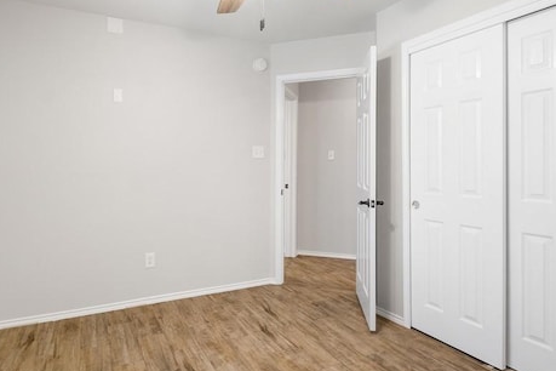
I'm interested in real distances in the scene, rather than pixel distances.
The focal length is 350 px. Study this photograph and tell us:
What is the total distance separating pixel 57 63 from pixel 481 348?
11.8 feet

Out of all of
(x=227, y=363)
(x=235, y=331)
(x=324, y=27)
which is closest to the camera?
(x=227, y=363)

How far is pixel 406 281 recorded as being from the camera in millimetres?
2809

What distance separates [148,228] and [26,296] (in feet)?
3.41

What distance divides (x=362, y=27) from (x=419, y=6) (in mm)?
688

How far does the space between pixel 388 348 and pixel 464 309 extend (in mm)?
552

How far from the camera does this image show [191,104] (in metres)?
3.21

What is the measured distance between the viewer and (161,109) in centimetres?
305

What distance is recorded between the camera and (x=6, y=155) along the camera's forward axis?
2.41m

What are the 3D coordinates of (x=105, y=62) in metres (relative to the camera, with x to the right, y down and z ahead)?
(-1.46, -1.04, 2.76)

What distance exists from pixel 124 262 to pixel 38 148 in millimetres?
1165

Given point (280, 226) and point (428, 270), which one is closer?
point (428, 270)

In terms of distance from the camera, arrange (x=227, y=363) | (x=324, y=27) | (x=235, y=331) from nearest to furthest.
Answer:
(x=227, y=363), (x=235, y=331), (x=324, y=27)

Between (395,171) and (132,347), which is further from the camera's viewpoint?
(395,171)

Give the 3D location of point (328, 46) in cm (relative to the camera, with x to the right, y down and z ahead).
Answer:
(49, -137, 346)

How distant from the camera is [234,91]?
3441mm

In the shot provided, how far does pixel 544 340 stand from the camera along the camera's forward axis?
2.12m

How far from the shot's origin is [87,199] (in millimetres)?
2743

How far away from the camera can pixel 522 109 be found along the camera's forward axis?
215 cm

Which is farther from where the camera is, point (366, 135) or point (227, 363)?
point (366, 135)

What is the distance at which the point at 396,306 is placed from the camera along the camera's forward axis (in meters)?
2.92

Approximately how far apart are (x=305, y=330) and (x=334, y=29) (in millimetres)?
2611

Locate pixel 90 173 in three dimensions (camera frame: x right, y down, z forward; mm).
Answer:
(-1563, -97, 2740)
